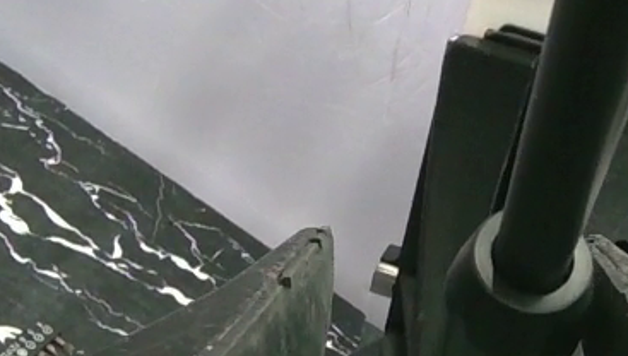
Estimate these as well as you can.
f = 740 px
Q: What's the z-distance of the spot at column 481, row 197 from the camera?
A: That's 17.9 cm.
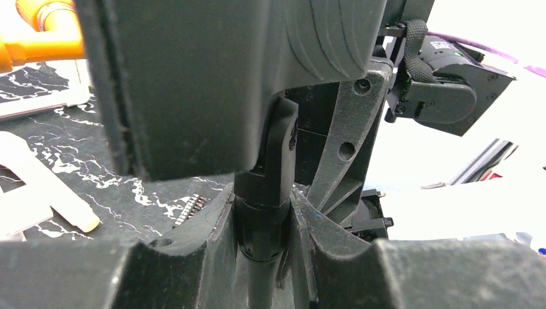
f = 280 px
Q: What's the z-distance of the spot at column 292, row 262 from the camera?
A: That's 11.9 cm.
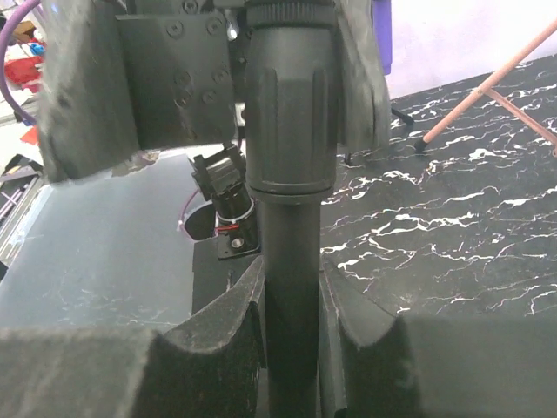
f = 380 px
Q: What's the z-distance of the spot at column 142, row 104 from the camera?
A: That's 14.1 cm.
